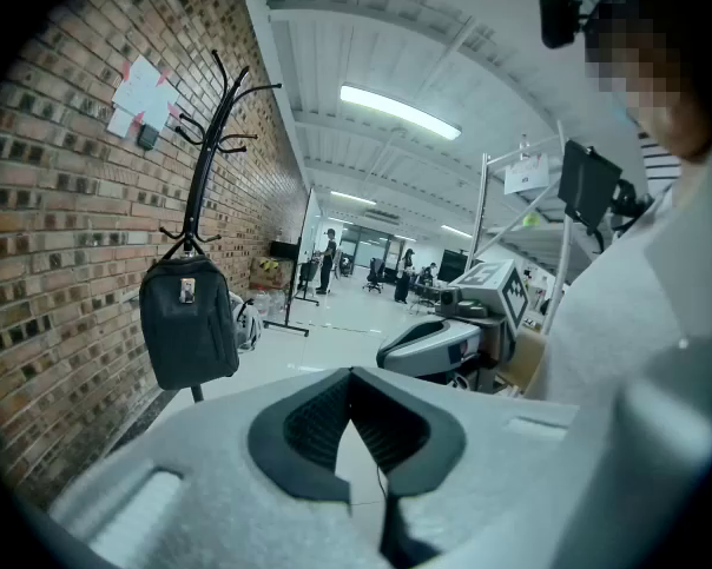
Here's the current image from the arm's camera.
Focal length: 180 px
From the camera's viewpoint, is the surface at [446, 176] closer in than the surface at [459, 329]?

No.

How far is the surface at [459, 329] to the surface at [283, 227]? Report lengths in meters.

Roughly 3.36 m.

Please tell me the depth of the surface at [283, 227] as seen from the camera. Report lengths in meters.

Roughly 3.01 m.

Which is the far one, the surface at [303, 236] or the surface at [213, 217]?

The surface at [303, 236].

